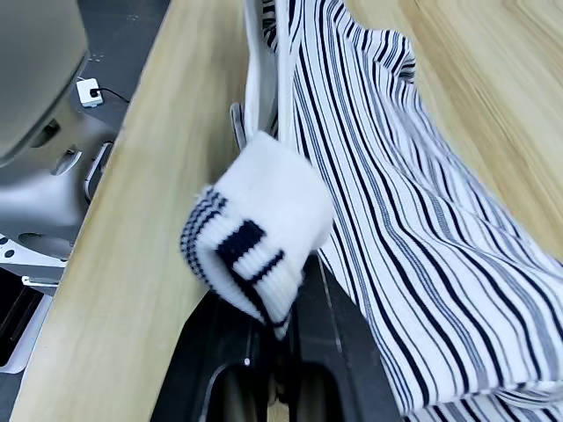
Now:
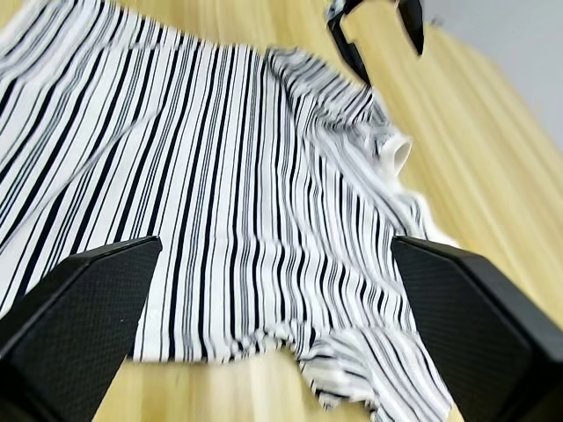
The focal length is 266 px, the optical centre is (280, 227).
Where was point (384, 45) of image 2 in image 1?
[532, 0]
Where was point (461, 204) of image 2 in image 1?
out of view
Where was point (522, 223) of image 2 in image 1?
out of view
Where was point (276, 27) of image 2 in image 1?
[407, 14]
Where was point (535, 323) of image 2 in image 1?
on the gripper
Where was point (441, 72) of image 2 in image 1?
out of view
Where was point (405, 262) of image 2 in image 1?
on the gripper
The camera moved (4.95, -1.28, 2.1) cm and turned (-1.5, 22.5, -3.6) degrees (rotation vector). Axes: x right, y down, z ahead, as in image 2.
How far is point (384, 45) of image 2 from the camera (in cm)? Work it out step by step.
Match in image 1: (532, 0)
Lens distortion: too large to triangulate
Depth by eye ≈ 56.3 cm
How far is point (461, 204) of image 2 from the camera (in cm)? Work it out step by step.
Match in image 1: out of view, so can't triangulate
Depth by eye ≈ 37.9 cm
